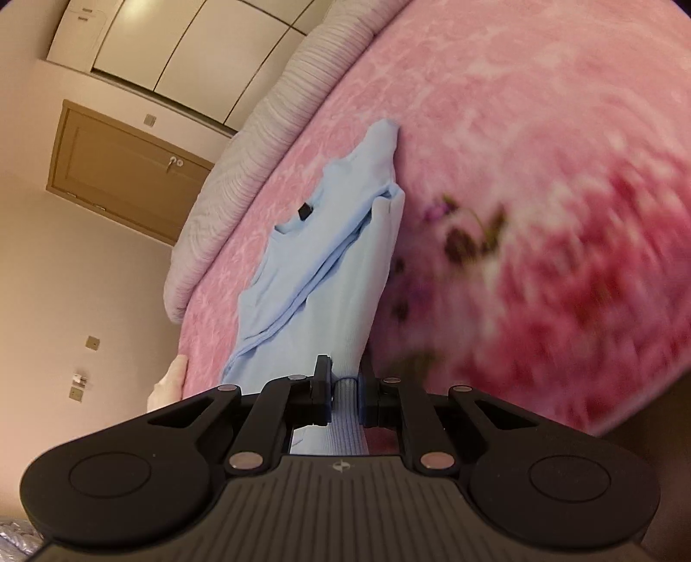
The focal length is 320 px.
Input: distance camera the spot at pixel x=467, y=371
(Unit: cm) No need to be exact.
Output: 21
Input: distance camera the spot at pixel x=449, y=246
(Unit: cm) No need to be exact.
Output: 27
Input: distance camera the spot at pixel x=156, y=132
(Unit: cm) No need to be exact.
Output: 186
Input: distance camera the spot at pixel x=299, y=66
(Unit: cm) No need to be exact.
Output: 82
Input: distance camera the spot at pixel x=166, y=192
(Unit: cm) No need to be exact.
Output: 222
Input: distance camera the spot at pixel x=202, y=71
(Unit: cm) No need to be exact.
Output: 164
